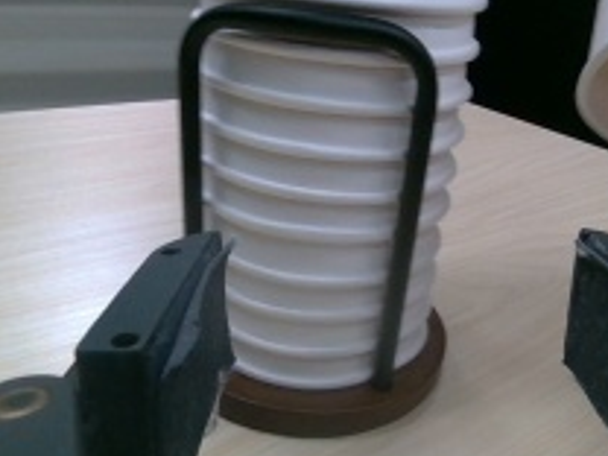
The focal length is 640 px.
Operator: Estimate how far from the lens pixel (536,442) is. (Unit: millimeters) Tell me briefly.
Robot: 209 mm or so.
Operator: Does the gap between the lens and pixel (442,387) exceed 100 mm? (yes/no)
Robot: Yes
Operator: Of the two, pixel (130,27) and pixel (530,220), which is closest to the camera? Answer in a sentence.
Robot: Pixel (530,220) is in front.
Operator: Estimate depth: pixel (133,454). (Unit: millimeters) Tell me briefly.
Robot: Roughly 71 mm.
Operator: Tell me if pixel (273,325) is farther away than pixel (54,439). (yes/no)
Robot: Yes
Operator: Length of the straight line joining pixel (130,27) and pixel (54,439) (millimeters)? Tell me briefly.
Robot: approx 1721 mm
